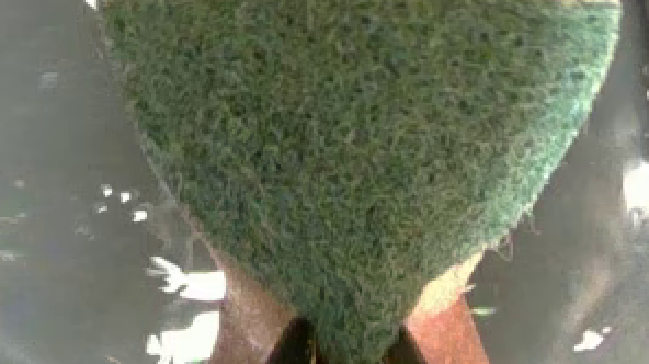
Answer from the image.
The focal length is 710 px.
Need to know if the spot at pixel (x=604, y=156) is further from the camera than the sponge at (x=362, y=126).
yes
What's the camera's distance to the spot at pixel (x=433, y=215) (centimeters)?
8
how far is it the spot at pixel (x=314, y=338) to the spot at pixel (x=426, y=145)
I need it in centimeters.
3
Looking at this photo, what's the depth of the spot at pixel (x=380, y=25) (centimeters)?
7
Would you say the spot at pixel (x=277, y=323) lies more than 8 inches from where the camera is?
no
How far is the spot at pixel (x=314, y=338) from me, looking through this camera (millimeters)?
85
